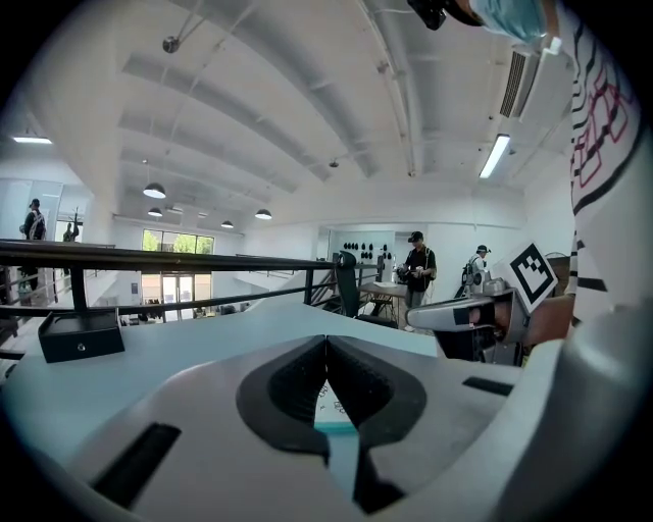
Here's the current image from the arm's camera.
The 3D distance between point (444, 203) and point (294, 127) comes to 4174 mm.
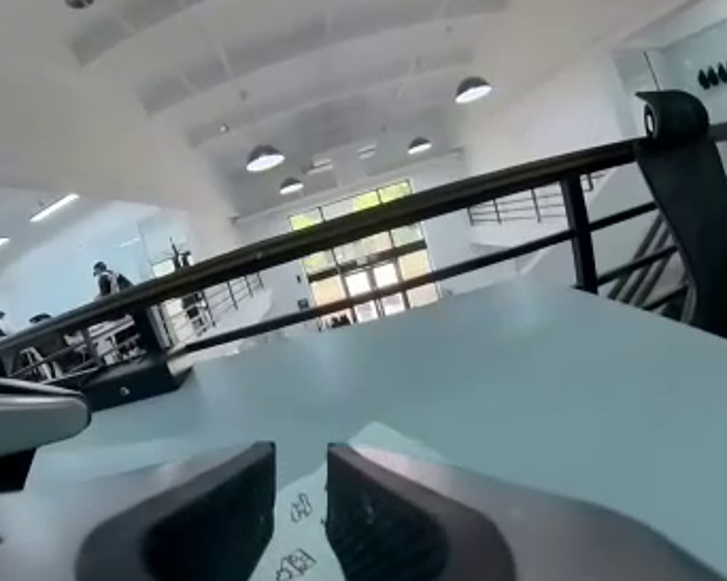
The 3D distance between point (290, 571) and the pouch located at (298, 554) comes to 18 mm.
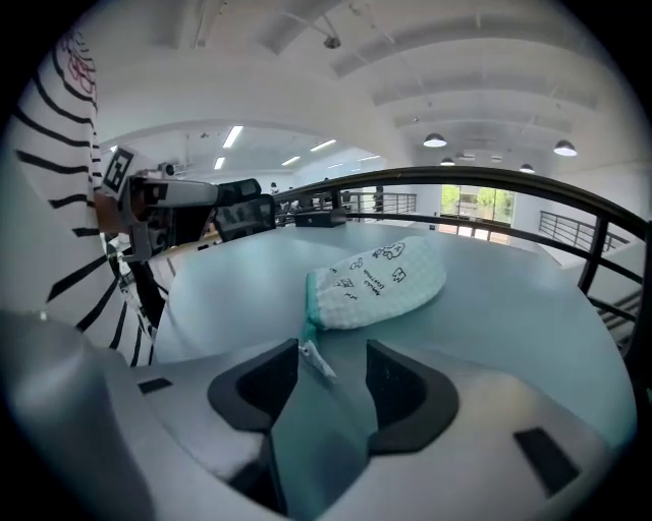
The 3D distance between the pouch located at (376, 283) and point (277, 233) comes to 676 mm.
